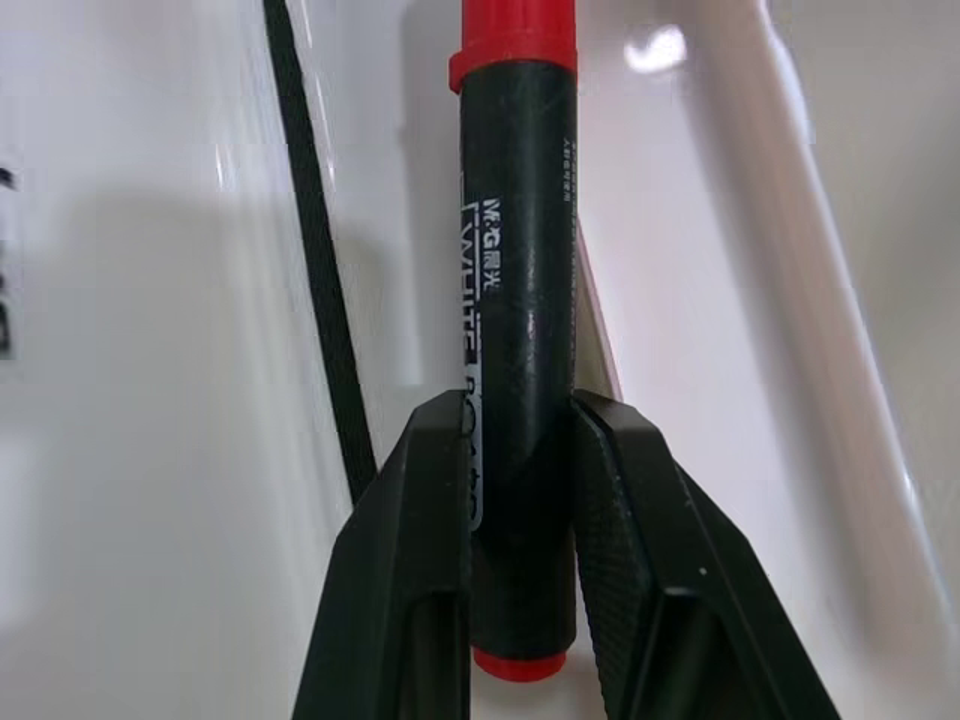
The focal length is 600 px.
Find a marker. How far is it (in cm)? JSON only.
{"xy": [515, 66], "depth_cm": 8.8}
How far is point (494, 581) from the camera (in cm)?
9.2
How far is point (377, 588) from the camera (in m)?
0.061
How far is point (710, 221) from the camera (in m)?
0.115
